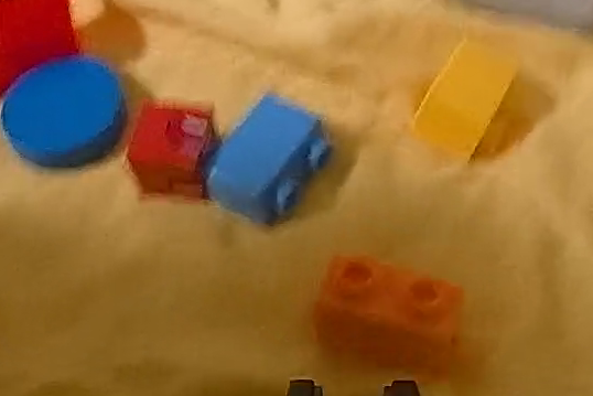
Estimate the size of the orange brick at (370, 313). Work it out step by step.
Actual span: about 3.3 cm
Endpoints: (316, 301), (461, 334)
Apparent span = sqrt((461 - 316)^2 + (334 - 301)^2) = 149 px
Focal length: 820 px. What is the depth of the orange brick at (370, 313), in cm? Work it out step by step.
Distance = focal length * actual span / apparent span = 820 * 3.3 / 149 = 18.2 cm
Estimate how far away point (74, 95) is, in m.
0.23
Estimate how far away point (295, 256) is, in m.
0.20
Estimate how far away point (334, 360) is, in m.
0.19
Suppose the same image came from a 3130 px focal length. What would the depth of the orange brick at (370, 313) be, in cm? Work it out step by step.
Distance = focal length * actual span / apparent span = 3130 * 3.3 / 149 = 69.3 cm
